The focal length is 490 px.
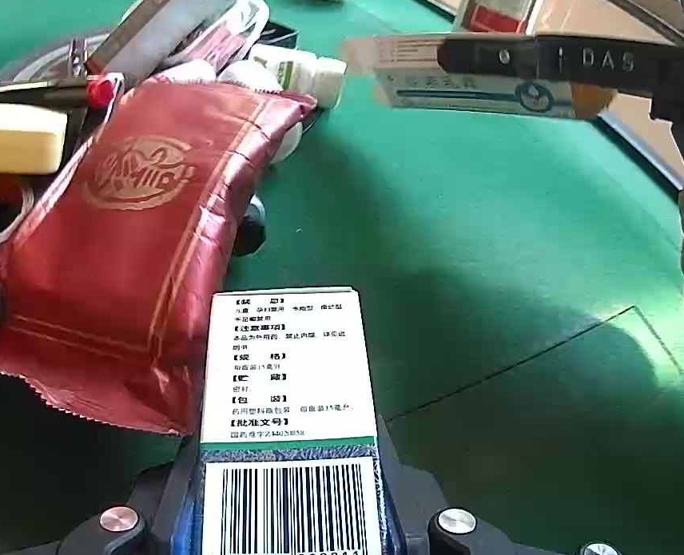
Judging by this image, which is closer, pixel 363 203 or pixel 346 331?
pixel 346 331

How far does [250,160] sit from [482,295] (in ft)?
0.399

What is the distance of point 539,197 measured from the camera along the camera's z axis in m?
0.295

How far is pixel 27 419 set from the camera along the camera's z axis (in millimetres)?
132

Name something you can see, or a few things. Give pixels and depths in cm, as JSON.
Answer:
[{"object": "white medicine box", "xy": [290, 430], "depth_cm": 9.3}]

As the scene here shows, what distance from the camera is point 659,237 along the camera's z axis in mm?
312

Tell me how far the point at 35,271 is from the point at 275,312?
0.225 feet

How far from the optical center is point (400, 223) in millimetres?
241

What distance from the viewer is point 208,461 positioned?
87 millimetres

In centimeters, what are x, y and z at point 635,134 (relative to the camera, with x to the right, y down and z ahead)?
(32.0, -15.7, 45.2)

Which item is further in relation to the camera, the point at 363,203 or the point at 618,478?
the point at 363,203

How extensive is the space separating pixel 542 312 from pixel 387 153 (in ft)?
0.420

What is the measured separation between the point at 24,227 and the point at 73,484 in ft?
0.260

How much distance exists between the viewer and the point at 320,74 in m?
0.273

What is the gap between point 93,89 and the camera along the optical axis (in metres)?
0.182

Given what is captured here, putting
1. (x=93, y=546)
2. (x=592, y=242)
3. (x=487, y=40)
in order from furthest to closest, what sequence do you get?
(x=592, y=242) > (x=487, y=40) > (x=93, y=546)

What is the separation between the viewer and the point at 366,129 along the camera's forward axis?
30.0 cm

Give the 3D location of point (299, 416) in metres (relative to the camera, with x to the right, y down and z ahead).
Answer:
(-0.008, 0.027, 0.095)
